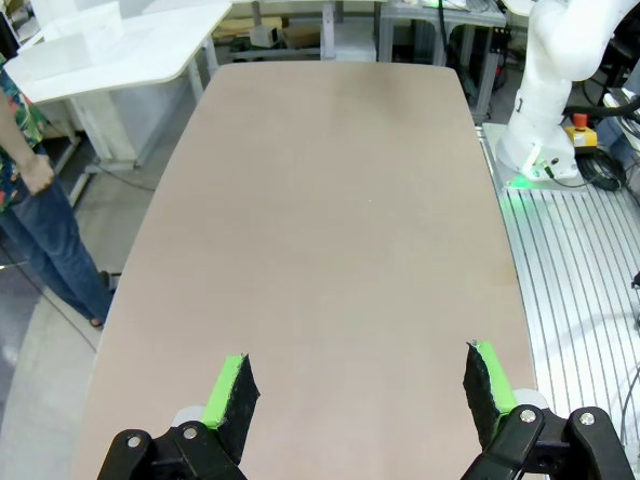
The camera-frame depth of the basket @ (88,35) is 43.4 in.
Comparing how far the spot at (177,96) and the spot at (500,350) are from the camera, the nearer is the spot at (500,350).
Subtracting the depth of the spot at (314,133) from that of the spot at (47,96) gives 10.9 in.
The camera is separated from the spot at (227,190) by 26.3 in.
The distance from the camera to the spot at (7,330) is 59.2 in.
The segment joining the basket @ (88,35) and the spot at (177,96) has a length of 57.8 in.
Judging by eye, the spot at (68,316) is 61.1 in from the camera.
